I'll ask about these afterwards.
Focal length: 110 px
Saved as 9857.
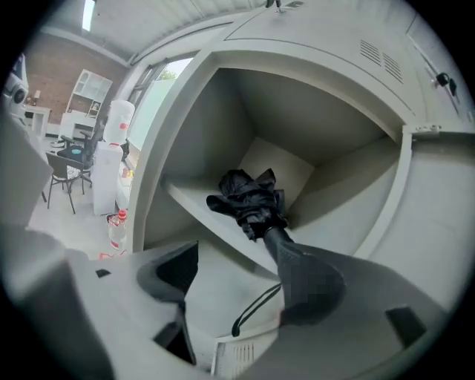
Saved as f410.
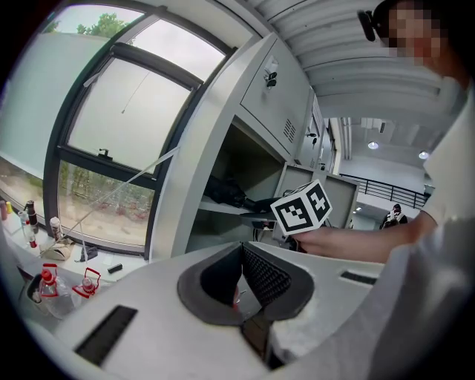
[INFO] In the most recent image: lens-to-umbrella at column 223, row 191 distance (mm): 363
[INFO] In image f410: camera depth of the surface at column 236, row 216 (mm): 504
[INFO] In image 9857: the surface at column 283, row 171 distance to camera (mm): 451
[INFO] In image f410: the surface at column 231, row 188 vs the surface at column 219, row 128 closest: surface at column 219, row 128
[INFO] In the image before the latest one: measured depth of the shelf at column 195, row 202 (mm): 170
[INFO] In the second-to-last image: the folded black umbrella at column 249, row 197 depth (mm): 152
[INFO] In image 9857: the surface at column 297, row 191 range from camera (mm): 433
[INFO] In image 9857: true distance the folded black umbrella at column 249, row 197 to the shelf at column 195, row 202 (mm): 86
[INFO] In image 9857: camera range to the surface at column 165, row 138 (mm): 126
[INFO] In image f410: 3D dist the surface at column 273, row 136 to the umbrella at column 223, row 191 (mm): 229
